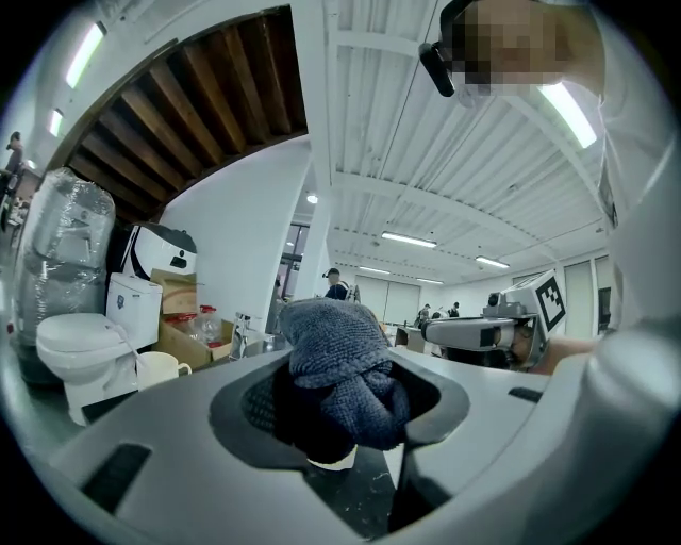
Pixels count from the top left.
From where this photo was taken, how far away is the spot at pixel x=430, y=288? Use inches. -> 188.9 inches
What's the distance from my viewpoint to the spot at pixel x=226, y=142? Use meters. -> 1.130 meters
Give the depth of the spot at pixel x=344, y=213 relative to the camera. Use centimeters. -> 323.8 centimeters
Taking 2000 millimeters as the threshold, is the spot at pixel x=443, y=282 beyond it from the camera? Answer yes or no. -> yes
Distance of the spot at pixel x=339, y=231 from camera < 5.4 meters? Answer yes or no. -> yes
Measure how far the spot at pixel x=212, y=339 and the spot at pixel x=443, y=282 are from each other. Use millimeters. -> 5511 millimeters
